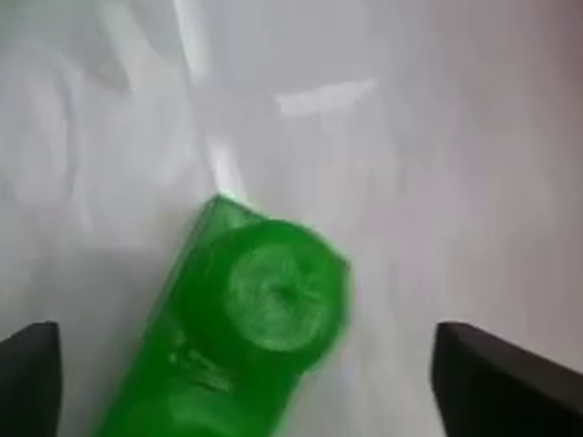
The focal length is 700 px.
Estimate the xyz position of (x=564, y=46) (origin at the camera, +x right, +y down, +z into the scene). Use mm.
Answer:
(67, -43, 188)

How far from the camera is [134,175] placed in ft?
0.50

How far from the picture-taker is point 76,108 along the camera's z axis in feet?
0.49

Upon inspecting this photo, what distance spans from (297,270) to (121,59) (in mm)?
70

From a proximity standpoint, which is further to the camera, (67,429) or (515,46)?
(515,46)

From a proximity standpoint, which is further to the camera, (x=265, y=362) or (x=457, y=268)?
(x=457, y=268)

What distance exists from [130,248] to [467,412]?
0.08 meters

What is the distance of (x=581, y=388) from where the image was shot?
0.09 m

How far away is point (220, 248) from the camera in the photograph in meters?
0.12

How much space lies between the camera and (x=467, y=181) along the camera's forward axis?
175mm

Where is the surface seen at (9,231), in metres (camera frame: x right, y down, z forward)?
(-0.060, 0.003, 0.142)

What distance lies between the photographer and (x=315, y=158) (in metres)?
0.17

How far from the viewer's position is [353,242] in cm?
16.5

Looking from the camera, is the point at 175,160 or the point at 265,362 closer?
the point at 265,362

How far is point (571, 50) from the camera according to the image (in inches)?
7.41

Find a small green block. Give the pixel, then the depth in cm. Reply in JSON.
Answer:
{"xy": [224, 375], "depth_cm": 11.9}

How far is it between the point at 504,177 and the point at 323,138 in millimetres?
46
